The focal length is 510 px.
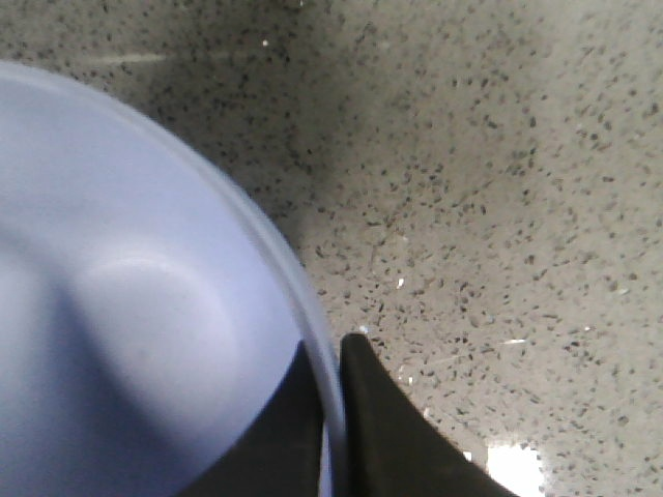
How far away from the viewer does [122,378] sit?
150 mm

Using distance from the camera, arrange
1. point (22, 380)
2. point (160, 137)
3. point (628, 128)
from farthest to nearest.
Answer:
point (628, 128) > point (22, 380) > point (160, 137)

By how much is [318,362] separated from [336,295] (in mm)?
78

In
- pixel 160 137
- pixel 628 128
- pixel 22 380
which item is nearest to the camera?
pixel 160 137

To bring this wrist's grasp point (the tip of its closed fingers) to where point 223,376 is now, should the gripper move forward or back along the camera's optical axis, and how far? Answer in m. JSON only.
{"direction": "forward", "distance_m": 0.029}

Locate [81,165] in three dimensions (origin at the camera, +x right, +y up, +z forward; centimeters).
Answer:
(-6.3, 1.8, 12.7)

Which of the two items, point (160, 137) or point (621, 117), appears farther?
point (621, 117)

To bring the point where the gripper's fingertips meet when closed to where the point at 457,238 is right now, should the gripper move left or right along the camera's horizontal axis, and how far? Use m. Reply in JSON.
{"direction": "right", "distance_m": 0.041}

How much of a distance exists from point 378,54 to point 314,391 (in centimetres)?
12.5

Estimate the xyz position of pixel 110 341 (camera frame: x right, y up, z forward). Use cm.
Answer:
(-6.6, -3.0, 15.0)

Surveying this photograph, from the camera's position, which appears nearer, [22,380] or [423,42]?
[22,380]

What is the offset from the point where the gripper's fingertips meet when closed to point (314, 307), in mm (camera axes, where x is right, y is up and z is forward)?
(-8, 8, 58)

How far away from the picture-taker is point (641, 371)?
6.67 inches

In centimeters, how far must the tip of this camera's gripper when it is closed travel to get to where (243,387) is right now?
3.9

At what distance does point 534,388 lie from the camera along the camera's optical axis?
172mm

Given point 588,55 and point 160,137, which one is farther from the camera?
point 588,55

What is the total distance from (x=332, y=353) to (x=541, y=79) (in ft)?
0.399

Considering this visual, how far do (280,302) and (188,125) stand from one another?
8.2 cm

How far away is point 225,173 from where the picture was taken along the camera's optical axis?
0.178 meters

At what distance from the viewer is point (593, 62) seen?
0.169 metres

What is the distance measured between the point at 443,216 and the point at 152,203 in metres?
0.094

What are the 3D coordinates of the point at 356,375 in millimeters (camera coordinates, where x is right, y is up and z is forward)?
(4, -25, 94)

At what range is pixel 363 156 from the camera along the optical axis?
17.5cm

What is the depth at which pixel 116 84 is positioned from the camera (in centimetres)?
18.1

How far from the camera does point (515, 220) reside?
0.172m

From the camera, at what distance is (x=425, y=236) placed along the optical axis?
0.572ft

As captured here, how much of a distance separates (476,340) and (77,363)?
12.6 cm
